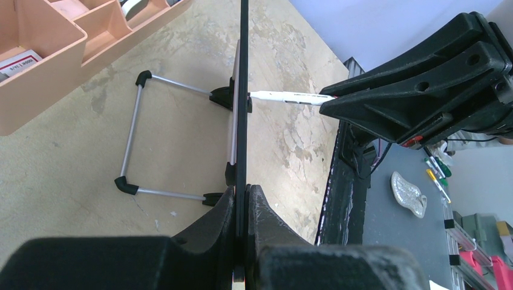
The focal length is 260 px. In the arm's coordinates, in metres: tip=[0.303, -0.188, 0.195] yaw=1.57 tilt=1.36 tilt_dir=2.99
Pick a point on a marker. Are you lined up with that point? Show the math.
Marker: pixel (317, 99)
Where the gripper would land, going straight down: (151, 234)
Gap right in the image ≈ 0.075 m
Gap up in the image ≈ 0.100 m
Image right, in the arm's axes = (cos(yaw), sin(yaw)) = (cos(1.57), sin(1.57)) = (0.001, 1.000)
Image up, in the arm's axes = (-sin(yaw), cos(yaw)) = (-1.000, 0.001)
Move = gap right × image right + gap up × image up = 0.075 × (0.001, 1.000) + 0.100 × (-1.000, 0.001) = (-0.100, 0.075) m
Target = tip + move = (0.303, -0.188) + (-0.100, 0.075) = (0.203, -0.113) m
Distance to move = √((-0.100)² + 0.075²) = 0.125 m
Lined up (within 0.02 m)? 0.125 ≥ 0.02, so no
